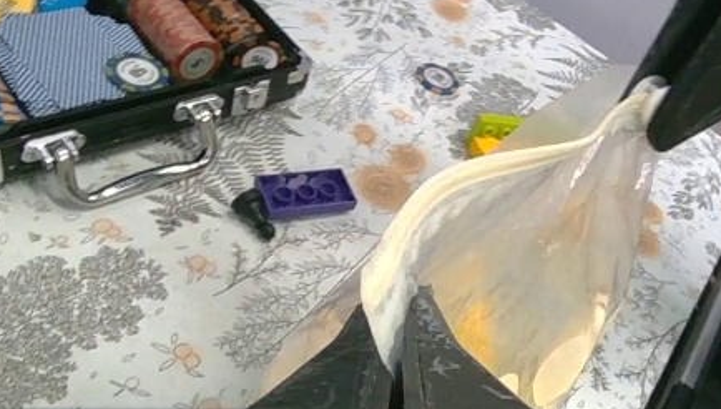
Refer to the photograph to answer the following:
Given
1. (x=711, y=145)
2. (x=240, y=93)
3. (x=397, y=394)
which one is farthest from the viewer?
(x=711, y=145)

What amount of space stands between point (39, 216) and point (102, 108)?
7.4 cm

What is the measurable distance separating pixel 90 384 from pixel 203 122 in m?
0.184

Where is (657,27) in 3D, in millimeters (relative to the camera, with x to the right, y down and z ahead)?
(321, -191, 750)

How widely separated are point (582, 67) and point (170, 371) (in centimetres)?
53.2

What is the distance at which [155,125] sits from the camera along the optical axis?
1.562 ft

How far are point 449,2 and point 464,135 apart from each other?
205 mm

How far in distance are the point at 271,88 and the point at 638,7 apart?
450 mm

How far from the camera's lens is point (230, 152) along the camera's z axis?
1.662 feet

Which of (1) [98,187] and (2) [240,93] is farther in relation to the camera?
(2) [240,93]

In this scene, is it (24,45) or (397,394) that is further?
(24,45)

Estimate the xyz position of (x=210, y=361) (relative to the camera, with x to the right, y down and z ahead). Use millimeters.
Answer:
(-82, 86, 398)

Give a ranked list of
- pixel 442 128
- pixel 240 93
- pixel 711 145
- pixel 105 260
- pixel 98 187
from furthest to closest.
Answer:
pixel 711 145 > pixel 442 128 > pixel 240 93 > pixel 98 187 > pixel 105 260

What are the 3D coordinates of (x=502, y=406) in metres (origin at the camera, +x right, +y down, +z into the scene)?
(0.017, 0.024, 0.083)

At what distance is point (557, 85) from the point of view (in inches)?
27.25

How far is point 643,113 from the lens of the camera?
0.736 feet

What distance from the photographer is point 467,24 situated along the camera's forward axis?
2.355ft

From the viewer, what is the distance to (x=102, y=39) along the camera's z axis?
1.658 feet

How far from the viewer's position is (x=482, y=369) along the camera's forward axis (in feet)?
0.313

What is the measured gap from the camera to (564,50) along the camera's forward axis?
2.433ft

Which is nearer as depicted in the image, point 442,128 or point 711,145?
point 442,128

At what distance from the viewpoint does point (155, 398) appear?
0.377m
